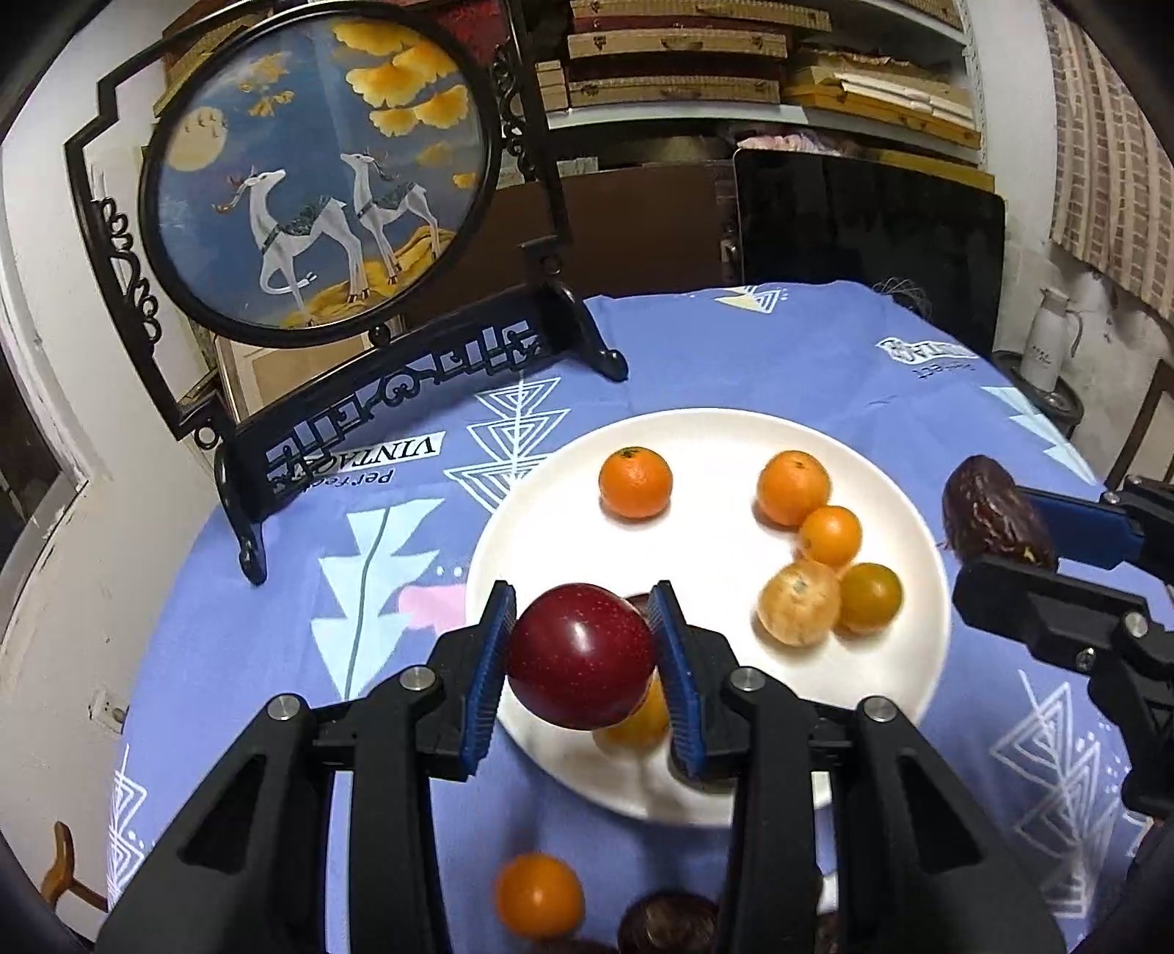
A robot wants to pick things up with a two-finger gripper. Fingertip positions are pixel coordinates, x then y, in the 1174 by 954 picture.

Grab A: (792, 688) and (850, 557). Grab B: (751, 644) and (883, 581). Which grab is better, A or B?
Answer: B

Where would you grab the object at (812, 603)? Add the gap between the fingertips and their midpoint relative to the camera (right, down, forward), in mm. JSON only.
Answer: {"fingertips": [[743, 572], [856, 662]], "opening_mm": 80, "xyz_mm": [110, 67, 202]}

